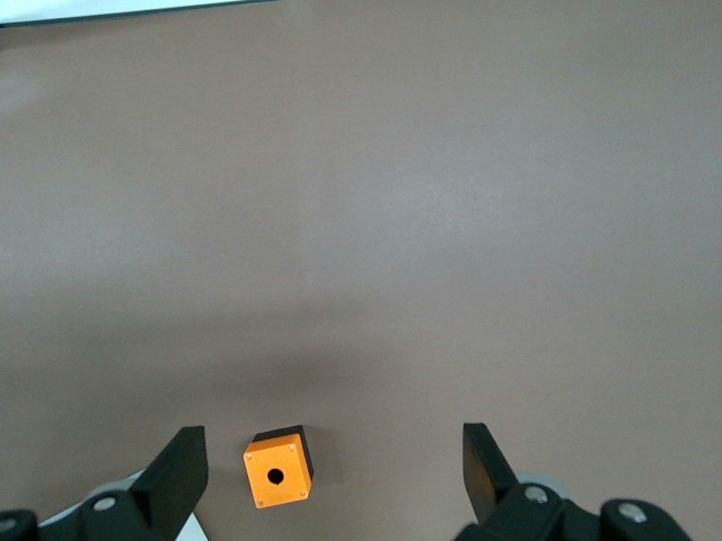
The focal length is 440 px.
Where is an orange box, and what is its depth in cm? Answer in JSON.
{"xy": [279, 468], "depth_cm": 57.5}
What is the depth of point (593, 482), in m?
0.632
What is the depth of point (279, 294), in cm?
62.7
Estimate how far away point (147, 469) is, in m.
0.120
